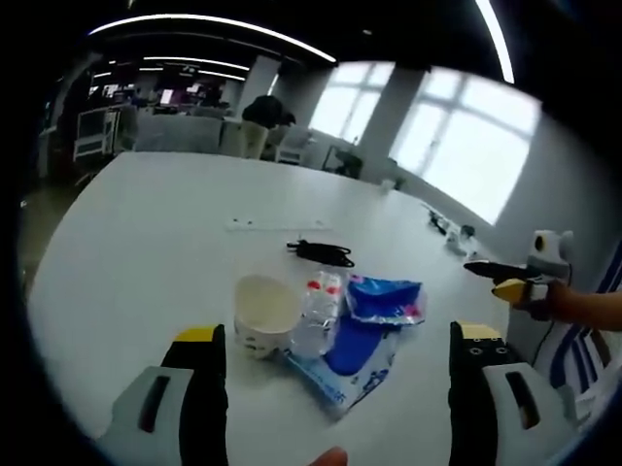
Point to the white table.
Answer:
[146,243]

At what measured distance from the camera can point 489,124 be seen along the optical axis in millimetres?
1615

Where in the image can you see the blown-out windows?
(457, 146)

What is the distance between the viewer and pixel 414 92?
2.268 meters

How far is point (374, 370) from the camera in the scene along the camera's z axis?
0.231 m

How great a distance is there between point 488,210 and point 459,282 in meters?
1.848

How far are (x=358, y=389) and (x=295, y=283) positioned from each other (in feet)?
0.642

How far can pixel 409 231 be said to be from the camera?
0.826 meters

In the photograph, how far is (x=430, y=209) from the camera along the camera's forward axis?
163.0cm

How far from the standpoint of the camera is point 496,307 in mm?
542

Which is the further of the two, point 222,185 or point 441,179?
point 441,179

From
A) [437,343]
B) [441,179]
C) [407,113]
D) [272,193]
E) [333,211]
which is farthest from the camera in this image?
[407,113]

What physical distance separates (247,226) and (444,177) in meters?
2.478

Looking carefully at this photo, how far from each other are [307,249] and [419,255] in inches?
16.68

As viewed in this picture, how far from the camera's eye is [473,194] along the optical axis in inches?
75.70

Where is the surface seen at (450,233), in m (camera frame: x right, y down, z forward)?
(0.744, -0.030, 1.135)

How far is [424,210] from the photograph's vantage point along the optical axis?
142.2 centimetres

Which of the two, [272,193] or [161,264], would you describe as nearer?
[161,264]

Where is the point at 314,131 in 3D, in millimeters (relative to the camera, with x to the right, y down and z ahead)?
(-356, -2304, 4031)
